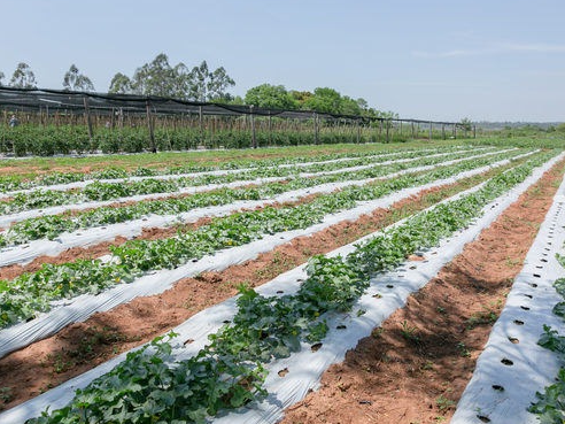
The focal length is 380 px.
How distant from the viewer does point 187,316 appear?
4.47m

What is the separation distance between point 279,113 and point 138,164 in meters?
17.1

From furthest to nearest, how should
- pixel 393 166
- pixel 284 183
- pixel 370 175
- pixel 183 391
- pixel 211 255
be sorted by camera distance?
pixel 393 166
pixel 370 175
pixel 284 183
pixel 211 255
pixel 183 391

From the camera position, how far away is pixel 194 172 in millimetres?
13771

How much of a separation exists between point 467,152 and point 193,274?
3099 cm

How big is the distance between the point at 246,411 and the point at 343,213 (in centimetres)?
683

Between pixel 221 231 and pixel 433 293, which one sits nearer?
pixel 433 293

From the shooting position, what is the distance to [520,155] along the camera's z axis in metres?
30.4

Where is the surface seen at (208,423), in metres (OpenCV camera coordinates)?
(-0.49, 1.39, 2.55)

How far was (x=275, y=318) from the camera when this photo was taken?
11.6 ft

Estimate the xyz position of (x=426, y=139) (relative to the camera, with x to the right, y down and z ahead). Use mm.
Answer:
(22899, -11516, 60425)

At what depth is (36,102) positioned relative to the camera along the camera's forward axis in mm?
26433

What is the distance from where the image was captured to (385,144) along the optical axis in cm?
4293

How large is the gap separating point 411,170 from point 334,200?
9.60 metres

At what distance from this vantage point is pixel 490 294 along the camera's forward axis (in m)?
5.43

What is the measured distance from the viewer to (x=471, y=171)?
60.4 feet

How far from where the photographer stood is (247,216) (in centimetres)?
765

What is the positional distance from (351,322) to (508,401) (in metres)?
1.52

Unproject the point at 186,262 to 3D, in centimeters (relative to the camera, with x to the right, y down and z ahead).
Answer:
(-142, 75, 569)

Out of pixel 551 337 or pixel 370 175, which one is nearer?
pixel 551 337

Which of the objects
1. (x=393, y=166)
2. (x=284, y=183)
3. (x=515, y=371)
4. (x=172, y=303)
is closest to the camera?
(x=515, y=371)

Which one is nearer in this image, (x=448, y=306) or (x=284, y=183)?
(x=448, y=306)

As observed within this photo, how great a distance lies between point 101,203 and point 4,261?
138 inches
